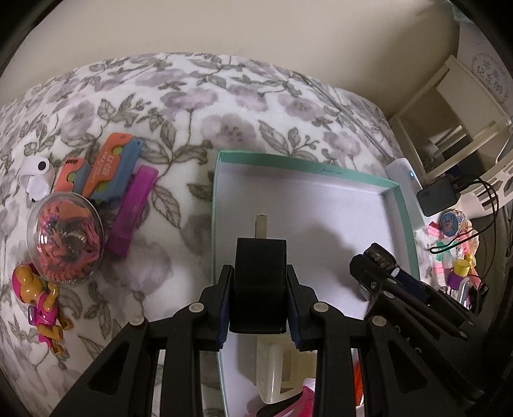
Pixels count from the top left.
Could you estimate how far the black plug adapter is from the camera?
Answer:
Looks like 9.4 centimetres.
Quick check: width of the black plug adapter?
Answer:
It measures about 2.6 centimetres.
